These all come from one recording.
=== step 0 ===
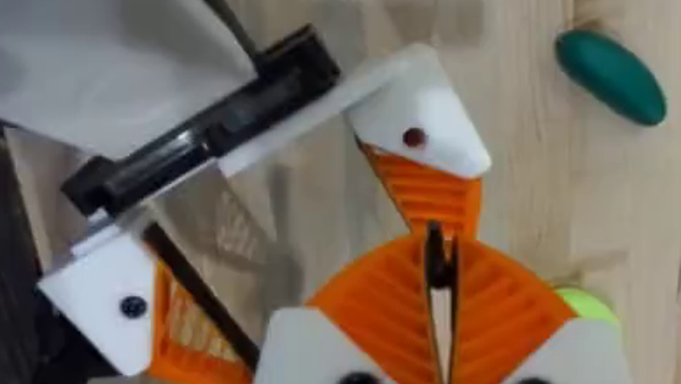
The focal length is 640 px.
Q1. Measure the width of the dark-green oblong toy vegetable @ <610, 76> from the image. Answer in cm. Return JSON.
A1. {"result_cm": 3.6}

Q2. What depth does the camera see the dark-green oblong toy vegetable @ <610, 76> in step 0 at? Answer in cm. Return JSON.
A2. {"result_cm": 40.9}

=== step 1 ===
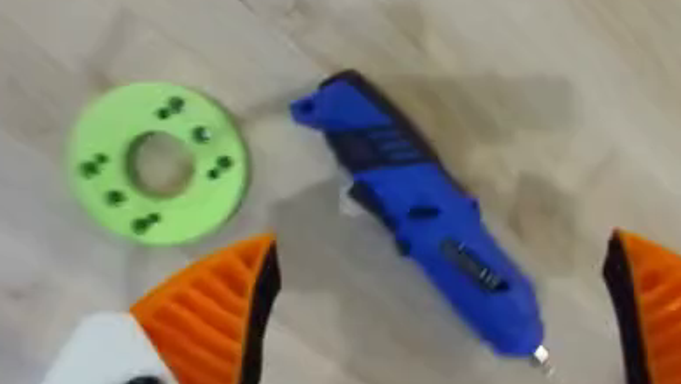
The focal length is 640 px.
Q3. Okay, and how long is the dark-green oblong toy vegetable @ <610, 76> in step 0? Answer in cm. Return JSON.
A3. {"result_cm": 9.0}

